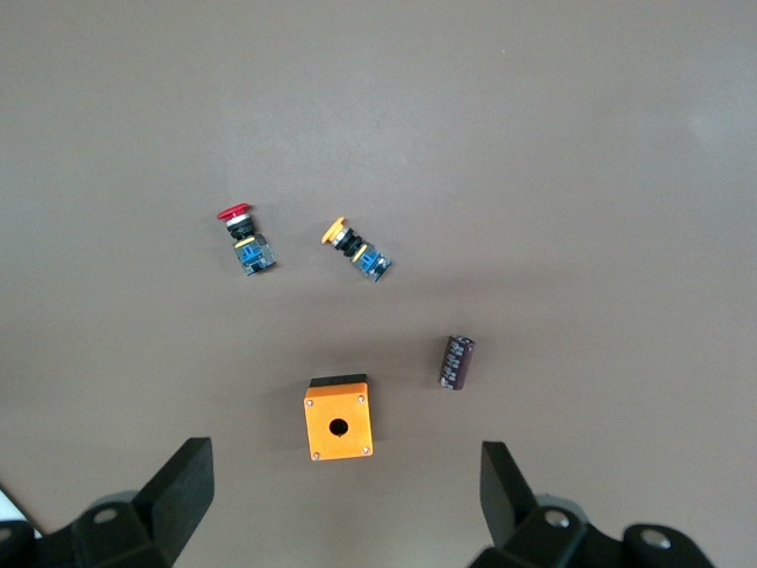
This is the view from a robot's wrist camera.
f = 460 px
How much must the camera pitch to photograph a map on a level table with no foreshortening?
approximately 9°

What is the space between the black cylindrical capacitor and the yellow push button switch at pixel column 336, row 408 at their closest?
approximately 0.090 meters

